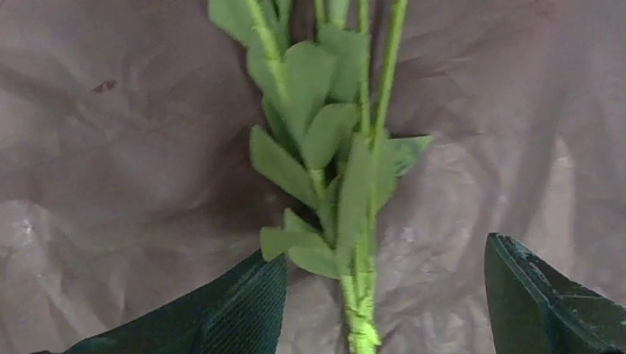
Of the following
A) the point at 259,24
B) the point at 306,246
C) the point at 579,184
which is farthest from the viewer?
the point at 579,184

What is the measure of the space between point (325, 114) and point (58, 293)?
85mm

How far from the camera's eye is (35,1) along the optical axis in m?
0.135

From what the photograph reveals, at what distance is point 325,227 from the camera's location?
0.154 metres

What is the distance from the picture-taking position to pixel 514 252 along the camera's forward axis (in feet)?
0.410

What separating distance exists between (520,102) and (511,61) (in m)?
0.016

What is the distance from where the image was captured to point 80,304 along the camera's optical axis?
14.7cm

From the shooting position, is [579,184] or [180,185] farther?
[579,184]

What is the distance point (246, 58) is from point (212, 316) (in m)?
0.083

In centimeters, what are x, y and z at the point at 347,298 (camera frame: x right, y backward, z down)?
(1.2, -16.4, 3.9)

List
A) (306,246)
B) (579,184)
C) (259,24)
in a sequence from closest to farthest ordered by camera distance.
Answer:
1. (259,24)
2. (306,246)
3. (579,184)

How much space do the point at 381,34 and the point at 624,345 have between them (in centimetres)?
11.8

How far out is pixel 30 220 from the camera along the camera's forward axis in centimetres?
14.1

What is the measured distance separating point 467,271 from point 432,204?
32mm

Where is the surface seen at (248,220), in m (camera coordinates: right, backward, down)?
(-0.019, -0.158, 0.013)

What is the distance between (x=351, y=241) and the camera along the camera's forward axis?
0.154 metres

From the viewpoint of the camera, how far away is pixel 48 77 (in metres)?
0.138

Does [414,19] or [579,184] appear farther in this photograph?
[579,184]

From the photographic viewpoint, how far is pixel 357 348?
171 mm

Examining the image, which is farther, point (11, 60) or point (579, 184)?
point (579, 184)

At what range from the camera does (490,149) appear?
17.9 cm

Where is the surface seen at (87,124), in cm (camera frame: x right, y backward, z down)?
(-5.7, -14.2, -1.4)

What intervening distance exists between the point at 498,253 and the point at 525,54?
0.292 ft
